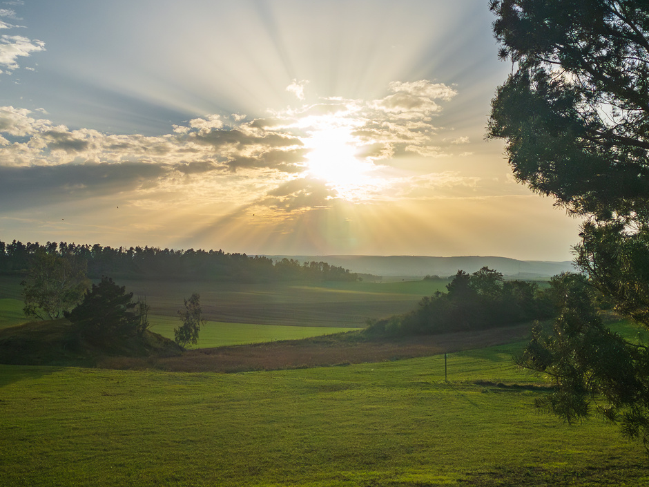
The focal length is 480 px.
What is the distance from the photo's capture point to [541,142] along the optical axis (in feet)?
26.7

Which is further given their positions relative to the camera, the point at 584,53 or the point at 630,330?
the point at 630,330

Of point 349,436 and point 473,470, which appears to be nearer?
point 473,470

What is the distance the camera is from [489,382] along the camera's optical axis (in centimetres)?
2803

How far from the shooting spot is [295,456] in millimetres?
15339

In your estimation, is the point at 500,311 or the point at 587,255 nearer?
the point at 587,255

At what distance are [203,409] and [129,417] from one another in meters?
3.01

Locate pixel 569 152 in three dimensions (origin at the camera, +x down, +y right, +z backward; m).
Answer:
(-1.58, 4.22, -7.92)

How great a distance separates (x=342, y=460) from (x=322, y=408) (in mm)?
7165

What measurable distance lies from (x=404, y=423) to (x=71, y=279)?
55.8m

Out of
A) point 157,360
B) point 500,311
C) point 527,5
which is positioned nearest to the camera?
point 527,5

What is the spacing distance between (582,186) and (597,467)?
391 inches

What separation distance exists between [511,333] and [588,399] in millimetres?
47976

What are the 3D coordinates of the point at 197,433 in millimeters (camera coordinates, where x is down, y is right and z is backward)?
(6694, -4537, -18011)

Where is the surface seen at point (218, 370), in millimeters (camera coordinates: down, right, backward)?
(9277, -7858, -36954)

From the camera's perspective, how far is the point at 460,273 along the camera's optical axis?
67402 millimetres

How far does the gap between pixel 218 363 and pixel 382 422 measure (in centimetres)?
2430

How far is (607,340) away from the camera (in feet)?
24.1

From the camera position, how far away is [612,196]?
8082 millimetres

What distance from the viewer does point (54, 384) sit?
26749mm

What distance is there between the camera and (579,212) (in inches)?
353

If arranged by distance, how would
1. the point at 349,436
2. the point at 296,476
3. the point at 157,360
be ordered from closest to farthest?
1. the point at 296,476
2. the point at 349,436
3. the point at 157,360

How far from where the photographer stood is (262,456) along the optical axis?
1533cm
